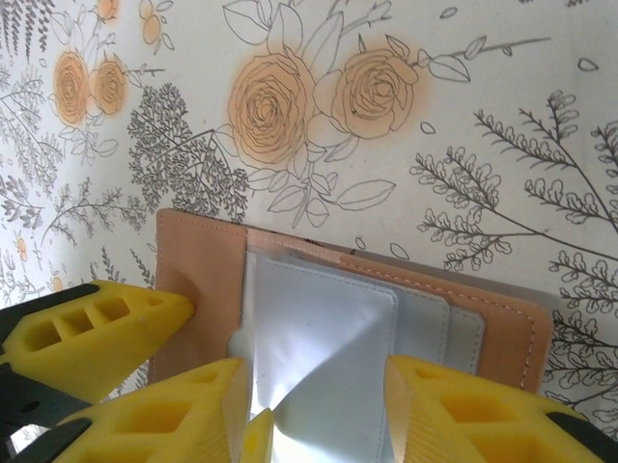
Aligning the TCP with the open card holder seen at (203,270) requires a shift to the left.
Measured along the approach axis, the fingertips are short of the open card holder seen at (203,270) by 73 millimetres.
